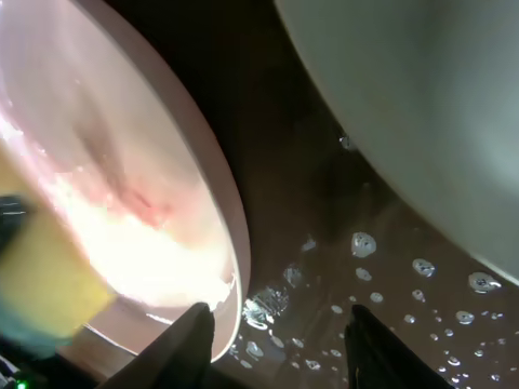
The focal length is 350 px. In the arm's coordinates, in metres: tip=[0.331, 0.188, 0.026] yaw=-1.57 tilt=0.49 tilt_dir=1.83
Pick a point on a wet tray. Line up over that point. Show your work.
Wet tray: pixel (388, 269)
Spot straight below the gripper: (320, 251)
Error right in the image ≈ 0.023 m
Error up in the image ≈ 0.002 m
Image right, in the arm's axes = (cos(yaw), sin(yaw)) = (cos(-1.57), sin(-1.57)) = (0.001, -1.000)
Image up, in the arm's axes = (-sin(yaw), cos(yaw)) = (1.000, 0.001)
Move = error right * image right + error up * image up = 0.023 * (0.001, -1.000) + 0.002 * (1.000, 0.001) = (0.002, -0.023) m
Goal = tip + move = (0.331, 0.188) + (0.002, -0.023) = (0.333, 0.165) m
Length of the move = sqrt(0.002^2 + (-0.023)^2) = 0.023 m
Lined up before the move (within 0.02 m)? 0.023 >= 0.02, so no
